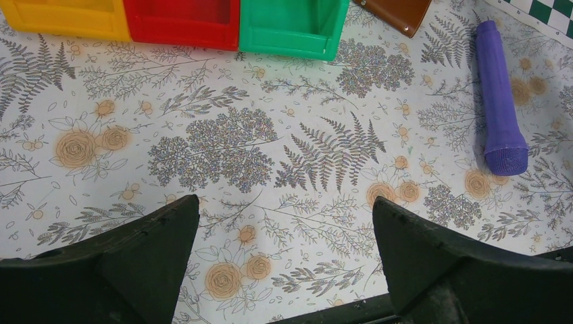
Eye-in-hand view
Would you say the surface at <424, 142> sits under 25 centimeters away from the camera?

No.

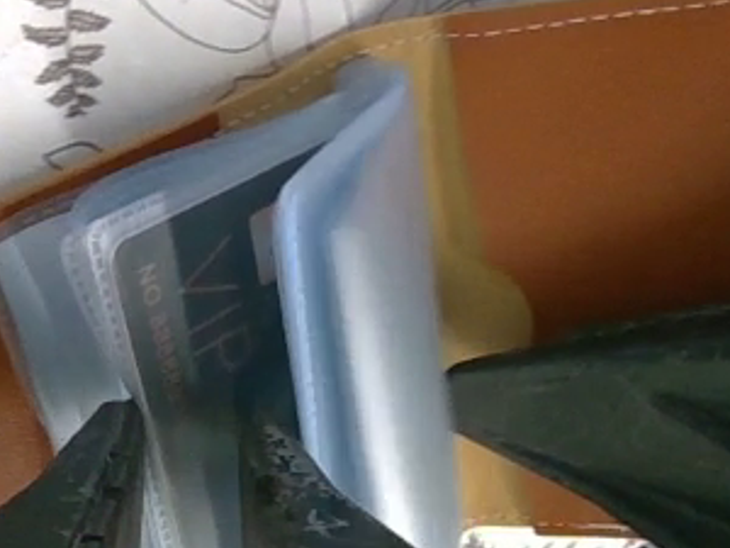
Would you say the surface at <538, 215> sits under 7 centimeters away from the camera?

No.

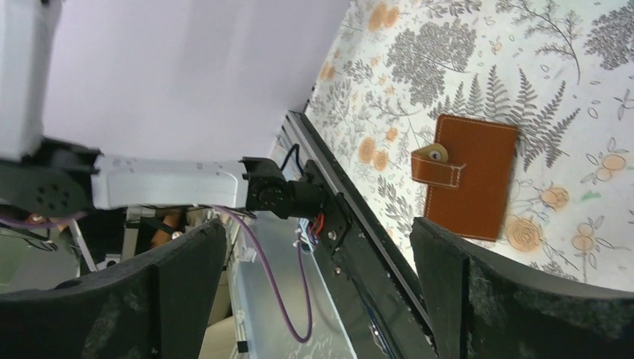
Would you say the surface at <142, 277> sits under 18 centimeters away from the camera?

Yes.

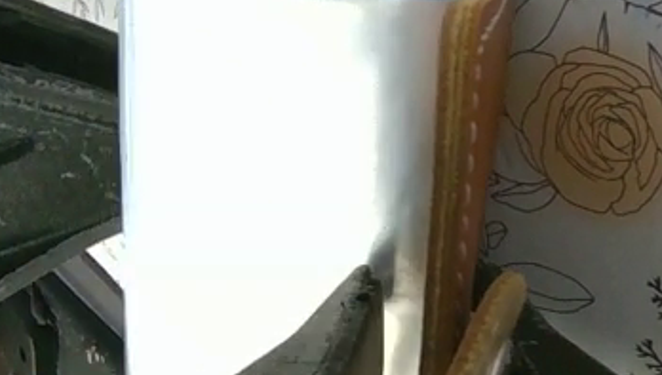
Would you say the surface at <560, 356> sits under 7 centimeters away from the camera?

No.

